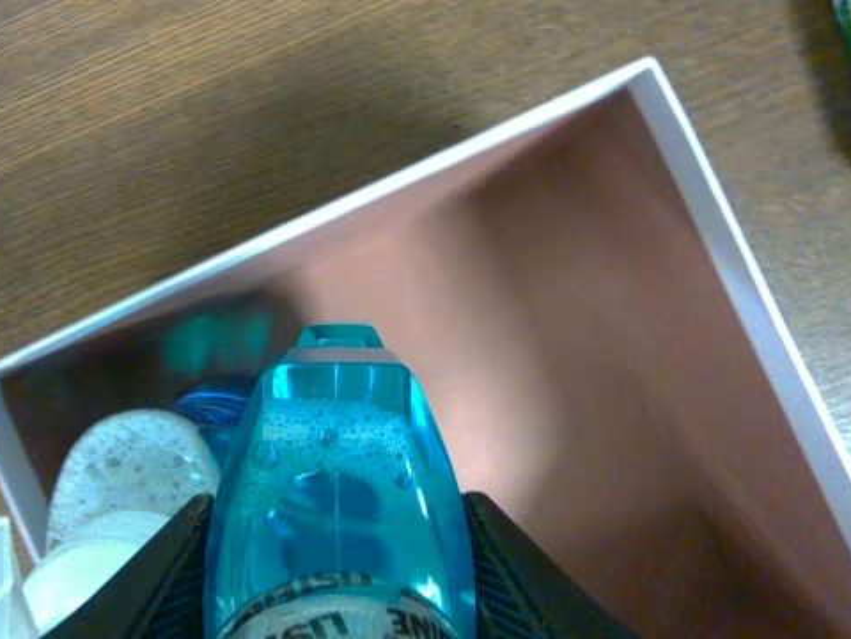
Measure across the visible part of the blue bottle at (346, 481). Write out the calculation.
Real size ≈ 3.3 cm
Edge pixels: (222, 481), (454, 481)
Apparent size = 454 − 222 = 232 px
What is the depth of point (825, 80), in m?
0.224
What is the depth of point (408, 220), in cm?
23.0
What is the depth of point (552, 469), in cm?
23.0
